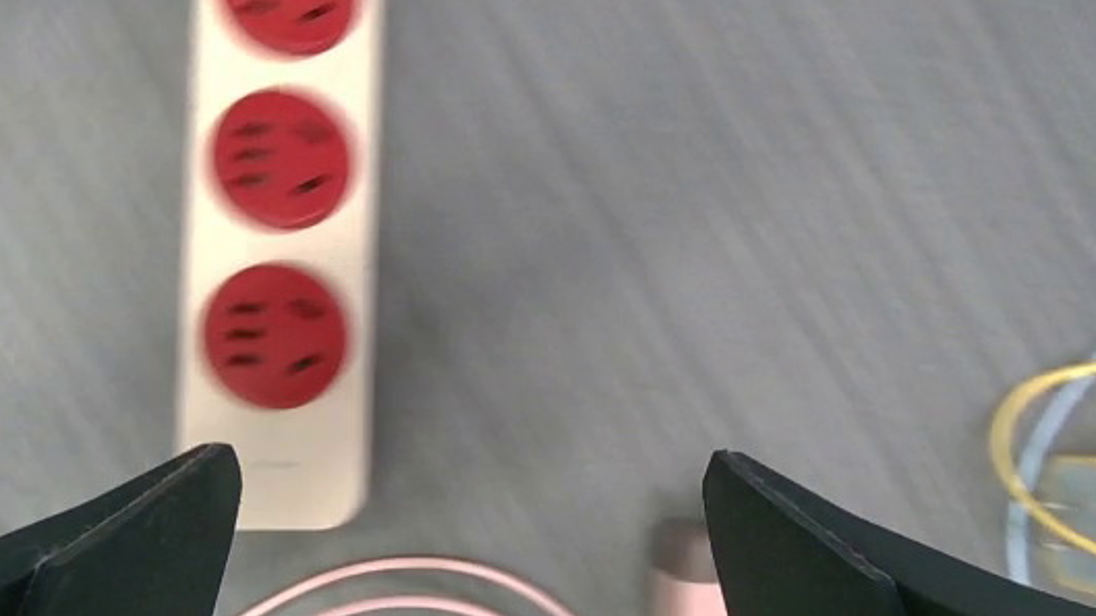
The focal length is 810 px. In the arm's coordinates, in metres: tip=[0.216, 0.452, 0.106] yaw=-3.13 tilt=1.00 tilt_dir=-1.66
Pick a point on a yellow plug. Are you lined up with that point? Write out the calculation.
Yellow plug: pixel (1092, 490)
Spot straight below the gripper: (424, 470)
Gap right in the image ≈ 0.207 m
Gap up in the image ≈ -0.004 m
Image right, in the arm's axes = (cos(yaw), sin(yaw)) = (cos(-3.13), sin(-3.13)) = (-1.000, -0.012)
Image up, in the arm's axes = (-sin(yaw), cos(yaw)) = (0.012, -1.000)
Move = gap right · image right + gap up · image up = 0.207 · (-1.000, -0.012) + (-0.004) · (0.012, -1.000) = (-0.207, 0.002) m
Goal = tip + move = (0.216, 0.452) + (-0.207, 0.002) = (0.009, 0.454) m
Length of the move = √((-0.207)² + 0.002²) = 0.207 m
Lined up (within 0.02 m)? 0.207 ≥ 0.02, so no
